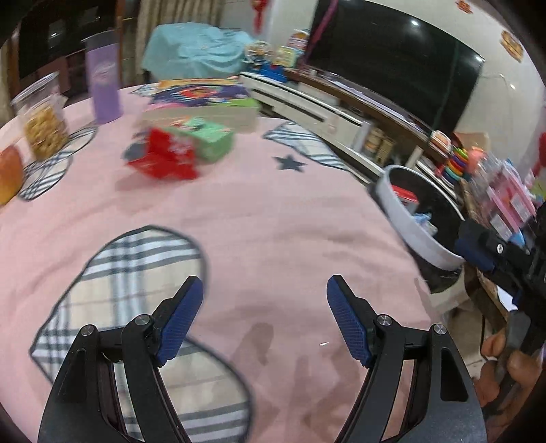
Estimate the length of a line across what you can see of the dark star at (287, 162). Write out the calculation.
Real size ≈ 4.1 cm
Edge pixels: (277, 161), (306, 164)
Apparent size = sqrt((306 - 277)^2 + (164 - 161)^2) = 29 px
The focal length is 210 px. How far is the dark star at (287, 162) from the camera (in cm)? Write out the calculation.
Distance from the camera = focal length * real size / apparent size = 210 * 4.1 / 29 = 29.7 cm
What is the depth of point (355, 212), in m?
0.239
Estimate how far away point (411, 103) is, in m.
0.907
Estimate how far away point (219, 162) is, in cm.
25.3
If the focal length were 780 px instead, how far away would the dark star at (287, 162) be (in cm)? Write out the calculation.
Distance from the camera = focal length * real size / apparent size = 780 * 4.1 / 29 = 110.3 cm
